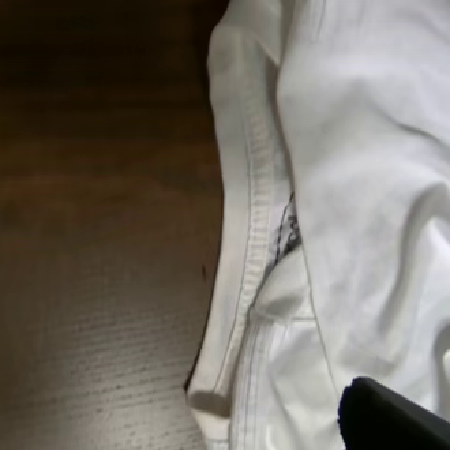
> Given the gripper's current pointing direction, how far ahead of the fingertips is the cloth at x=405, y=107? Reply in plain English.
I'd say 131 millimeters.
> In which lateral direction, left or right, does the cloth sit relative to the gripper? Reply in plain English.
Looks like right.
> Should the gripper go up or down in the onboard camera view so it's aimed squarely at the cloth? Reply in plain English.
Up, as the camera sees it.
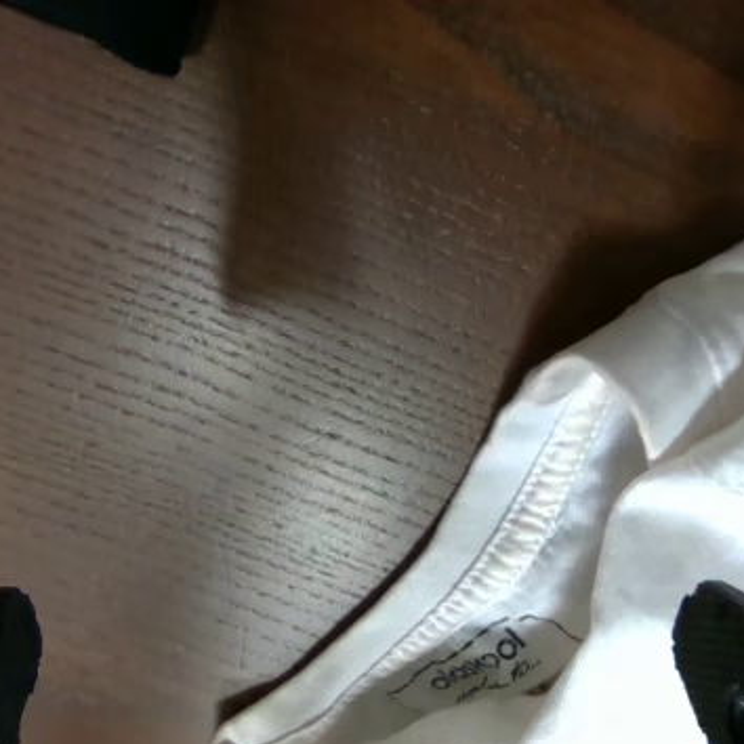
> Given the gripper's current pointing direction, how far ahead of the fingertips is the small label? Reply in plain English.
I'd say 53 millimeters.
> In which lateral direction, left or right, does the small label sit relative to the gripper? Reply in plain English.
Looks like right.
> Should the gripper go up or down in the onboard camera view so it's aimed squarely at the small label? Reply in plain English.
Down, as the camera sees it.
